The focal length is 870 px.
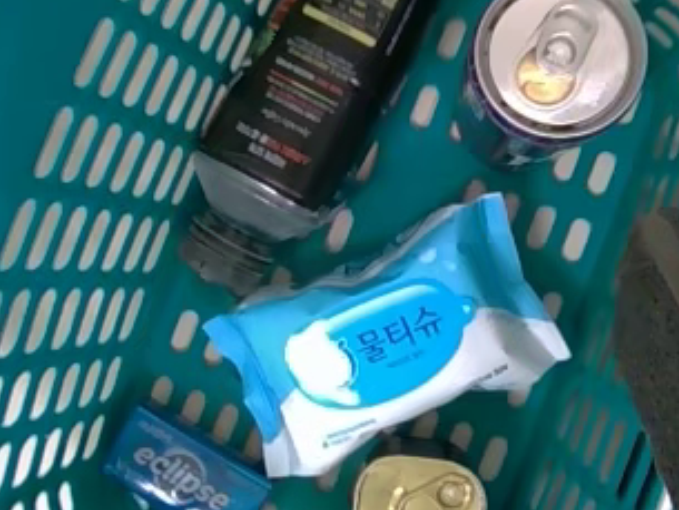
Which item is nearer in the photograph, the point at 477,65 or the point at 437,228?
the point at 477,65

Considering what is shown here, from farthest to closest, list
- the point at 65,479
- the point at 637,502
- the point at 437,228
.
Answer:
the point at 65,479 > the point at 437,228 > the point at 637,502

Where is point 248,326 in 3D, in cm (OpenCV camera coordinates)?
(-4.0, 3.1, 39.4)

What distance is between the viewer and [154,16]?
0.32 meters

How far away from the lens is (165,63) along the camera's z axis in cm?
34.7

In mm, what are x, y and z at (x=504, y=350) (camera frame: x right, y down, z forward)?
(71, 40, 378)

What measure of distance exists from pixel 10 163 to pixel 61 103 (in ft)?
0.09

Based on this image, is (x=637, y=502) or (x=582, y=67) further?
(x=637, y=502)

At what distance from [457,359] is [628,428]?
7.9 cm

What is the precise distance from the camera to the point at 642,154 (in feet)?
1.35

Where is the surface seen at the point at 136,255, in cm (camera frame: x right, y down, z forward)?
(-9.0, -0.1, 39.2)

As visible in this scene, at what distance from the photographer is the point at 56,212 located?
31.8 cm

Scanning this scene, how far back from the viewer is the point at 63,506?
413mm

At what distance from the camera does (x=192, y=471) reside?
422 mm

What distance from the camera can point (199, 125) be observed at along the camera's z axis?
39.3 centimetres

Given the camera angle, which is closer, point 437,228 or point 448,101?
point 437,228

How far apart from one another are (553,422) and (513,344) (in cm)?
4.9

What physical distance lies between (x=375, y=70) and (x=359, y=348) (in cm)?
11.9

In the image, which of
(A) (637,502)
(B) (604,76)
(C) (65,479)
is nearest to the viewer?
(B) (604,76)

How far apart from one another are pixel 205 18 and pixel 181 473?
0.21m

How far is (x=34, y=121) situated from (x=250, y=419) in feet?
0.69

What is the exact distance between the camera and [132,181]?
361 mm

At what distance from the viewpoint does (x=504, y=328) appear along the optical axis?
1.250 ft
